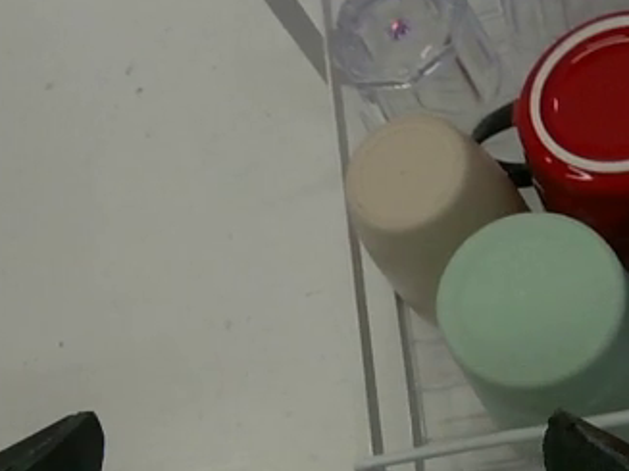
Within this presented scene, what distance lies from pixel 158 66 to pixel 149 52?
20 mm

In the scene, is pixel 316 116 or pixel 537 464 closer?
pixel 537 464

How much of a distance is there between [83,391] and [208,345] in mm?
107

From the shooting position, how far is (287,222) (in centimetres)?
51.2

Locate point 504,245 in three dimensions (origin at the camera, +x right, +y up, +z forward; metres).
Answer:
(0.063, -0.003, 0.249)

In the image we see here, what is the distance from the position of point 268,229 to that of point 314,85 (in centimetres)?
11.0

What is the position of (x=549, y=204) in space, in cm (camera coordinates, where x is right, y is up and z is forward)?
(10.2, 1.3, 33.0)

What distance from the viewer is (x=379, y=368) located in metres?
0.441

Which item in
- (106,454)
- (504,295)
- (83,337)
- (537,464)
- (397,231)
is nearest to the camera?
(504,295)

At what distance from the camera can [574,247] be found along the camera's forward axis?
9.37 inches

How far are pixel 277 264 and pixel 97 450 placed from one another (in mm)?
360

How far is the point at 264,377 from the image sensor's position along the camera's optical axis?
472 mm

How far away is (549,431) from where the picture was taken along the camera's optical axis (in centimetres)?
14.2

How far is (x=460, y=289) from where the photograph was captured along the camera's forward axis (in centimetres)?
25.2

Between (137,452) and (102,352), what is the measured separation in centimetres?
8.3

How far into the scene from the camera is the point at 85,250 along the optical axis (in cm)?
58.7

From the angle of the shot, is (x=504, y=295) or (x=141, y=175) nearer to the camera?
(x=504, y=295)

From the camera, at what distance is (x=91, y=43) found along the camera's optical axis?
681 millimetres

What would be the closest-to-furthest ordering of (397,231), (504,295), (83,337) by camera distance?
(504,295), (397,231), (83,337)

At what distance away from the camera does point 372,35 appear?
0.371 metres

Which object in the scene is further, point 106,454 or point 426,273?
point 106,454

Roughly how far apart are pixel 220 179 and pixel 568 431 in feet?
1.454

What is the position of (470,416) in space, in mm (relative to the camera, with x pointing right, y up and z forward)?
(85, -99, 406)
